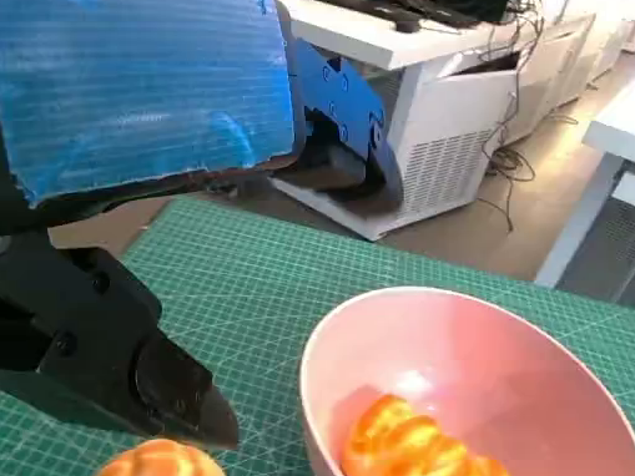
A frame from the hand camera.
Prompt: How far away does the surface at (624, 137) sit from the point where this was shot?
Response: approximately 96.3 centimeters

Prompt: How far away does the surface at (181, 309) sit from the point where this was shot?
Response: approximately 42.4 centimeters

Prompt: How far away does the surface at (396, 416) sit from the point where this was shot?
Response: approximately 31.3 centimeters

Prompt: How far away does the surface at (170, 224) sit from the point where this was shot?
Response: approximately 52.4 centimeters

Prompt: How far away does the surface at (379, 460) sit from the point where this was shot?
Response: approximately 29.4 centimeters

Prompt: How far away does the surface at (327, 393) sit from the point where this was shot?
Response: approximately 32.7 centimeters

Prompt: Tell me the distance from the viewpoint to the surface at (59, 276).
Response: approximately 7.4 centimeters

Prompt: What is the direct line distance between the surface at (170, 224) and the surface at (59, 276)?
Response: approximately 46.6 centimeters

